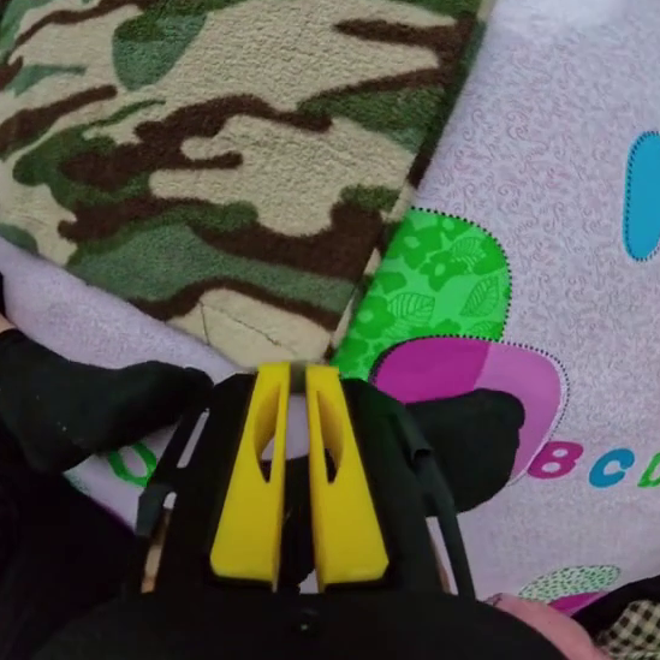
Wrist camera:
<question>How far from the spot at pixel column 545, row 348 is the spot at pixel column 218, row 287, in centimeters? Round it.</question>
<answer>Approx. 19 cm.</answer>
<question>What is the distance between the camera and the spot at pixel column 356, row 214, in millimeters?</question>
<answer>Approx. 156 mm.</answer>
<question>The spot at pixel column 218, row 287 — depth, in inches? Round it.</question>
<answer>Approx. 7 in.</answer>
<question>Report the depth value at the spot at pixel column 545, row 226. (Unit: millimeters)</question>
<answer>Approx. 149 mm.</answer>
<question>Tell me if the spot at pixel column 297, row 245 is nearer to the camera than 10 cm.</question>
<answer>No.</answer>
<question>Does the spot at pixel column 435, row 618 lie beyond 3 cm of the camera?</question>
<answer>Yes.</answer>
